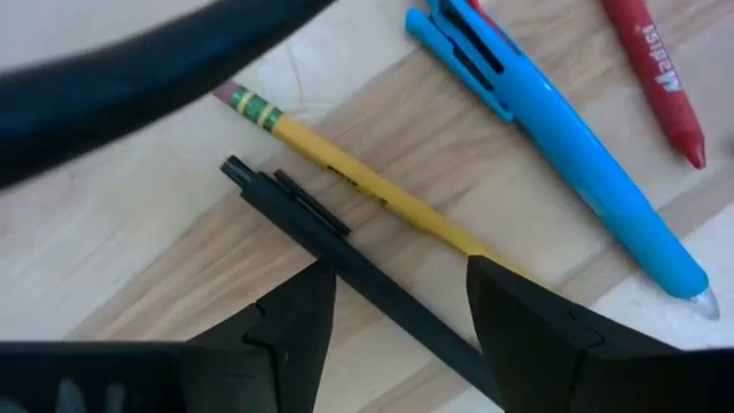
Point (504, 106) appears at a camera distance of 11.3 centimetres.
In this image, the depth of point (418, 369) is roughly 12.8 centimetres.
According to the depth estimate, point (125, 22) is 10.8 centimetres from the camera.
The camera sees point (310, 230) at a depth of 11.3 centimetres.
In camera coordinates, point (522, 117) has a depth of 11.2 centimetres.
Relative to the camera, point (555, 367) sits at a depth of 6.4 centimetres.
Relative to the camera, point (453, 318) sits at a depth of 12.7 centimetres.
